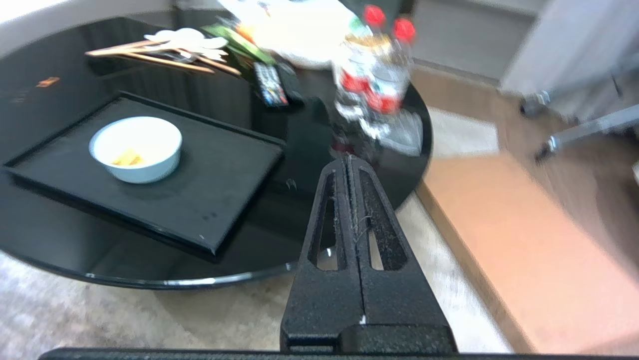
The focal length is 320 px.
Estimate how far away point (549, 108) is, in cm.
180.4
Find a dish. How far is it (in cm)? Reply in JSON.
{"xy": [136, 148], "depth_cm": 51.3}
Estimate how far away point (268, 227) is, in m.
0.47
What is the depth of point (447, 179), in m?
1.19
